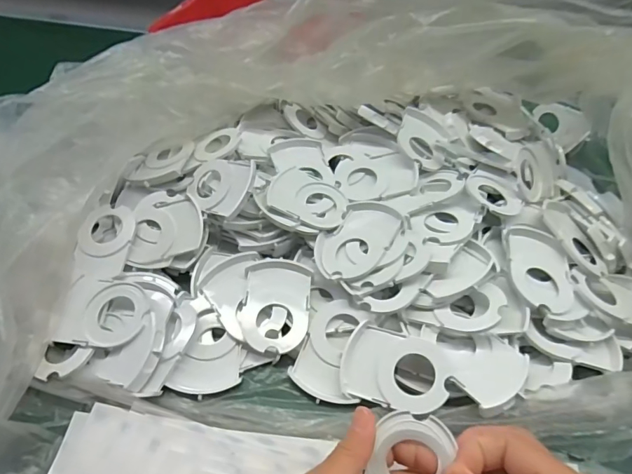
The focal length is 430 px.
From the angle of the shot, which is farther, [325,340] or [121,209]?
[121,209]

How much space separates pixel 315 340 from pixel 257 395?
6.0 cm

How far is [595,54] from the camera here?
15.55 inches

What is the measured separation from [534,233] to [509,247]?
0.084 ft

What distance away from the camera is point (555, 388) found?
12.30 inches

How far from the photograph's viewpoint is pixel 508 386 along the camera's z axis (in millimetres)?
302

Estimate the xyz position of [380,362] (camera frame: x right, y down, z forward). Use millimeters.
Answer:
(48, 95, 324)

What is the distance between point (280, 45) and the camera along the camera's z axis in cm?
50.4

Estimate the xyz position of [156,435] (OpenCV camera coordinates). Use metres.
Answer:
(-0.110, 0.138, 0.299)

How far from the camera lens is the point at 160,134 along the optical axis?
0.43 meters

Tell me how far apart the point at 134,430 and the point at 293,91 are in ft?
1.18

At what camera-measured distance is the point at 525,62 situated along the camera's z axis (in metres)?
0.47

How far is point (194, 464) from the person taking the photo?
0.947 ft

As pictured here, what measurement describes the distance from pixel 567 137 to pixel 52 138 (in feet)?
1.92

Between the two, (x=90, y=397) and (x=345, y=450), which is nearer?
(x=345, y=450)

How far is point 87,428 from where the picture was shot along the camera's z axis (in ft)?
0.99

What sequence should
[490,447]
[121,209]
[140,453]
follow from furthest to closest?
[121,209] → [140,453] → [490,447]

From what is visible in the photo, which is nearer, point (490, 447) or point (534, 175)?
point (490, 447)

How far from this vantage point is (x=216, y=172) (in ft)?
1.36

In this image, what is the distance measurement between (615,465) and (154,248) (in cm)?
38.8

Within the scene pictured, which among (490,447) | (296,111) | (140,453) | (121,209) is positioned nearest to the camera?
(490,447)

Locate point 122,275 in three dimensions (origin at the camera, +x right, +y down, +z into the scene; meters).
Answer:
(-0.167, 0.034, 0.372)

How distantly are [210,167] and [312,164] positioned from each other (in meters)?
0.10
